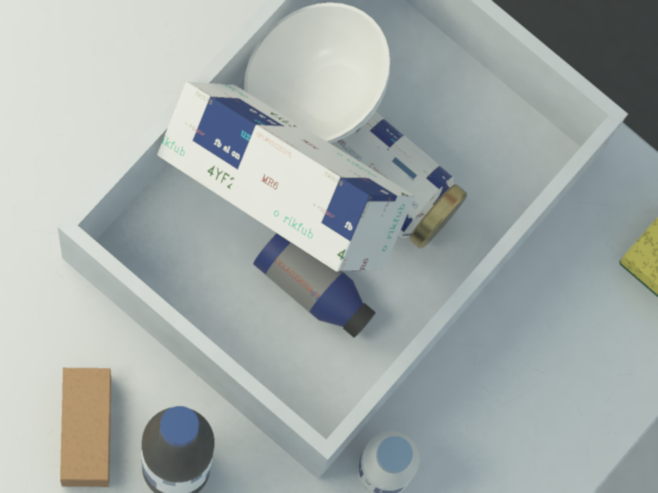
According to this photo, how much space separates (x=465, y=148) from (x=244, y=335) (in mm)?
266

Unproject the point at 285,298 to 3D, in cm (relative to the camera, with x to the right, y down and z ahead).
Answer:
(-3.8, 4.6, 219.0)

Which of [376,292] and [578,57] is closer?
[376,292]

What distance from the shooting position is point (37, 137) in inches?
87.02

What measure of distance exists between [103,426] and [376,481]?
239 millimetres

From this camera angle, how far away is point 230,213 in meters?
2.204

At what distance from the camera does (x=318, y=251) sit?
2006mm

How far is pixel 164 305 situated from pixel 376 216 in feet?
0.659

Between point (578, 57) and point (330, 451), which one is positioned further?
point (578, 57)

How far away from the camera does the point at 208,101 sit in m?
2.071

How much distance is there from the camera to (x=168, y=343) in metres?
2.144

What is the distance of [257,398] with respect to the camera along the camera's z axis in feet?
6.722

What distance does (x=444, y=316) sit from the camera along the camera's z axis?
6.812 ft

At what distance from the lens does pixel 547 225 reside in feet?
7.303

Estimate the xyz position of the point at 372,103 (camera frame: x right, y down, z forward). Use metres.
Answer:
(0.037, -0.121, 2.091)

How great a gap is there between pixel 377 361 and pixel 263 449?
0.419 ft

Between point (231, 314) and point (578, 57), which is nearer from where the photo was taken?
point (231, 314)
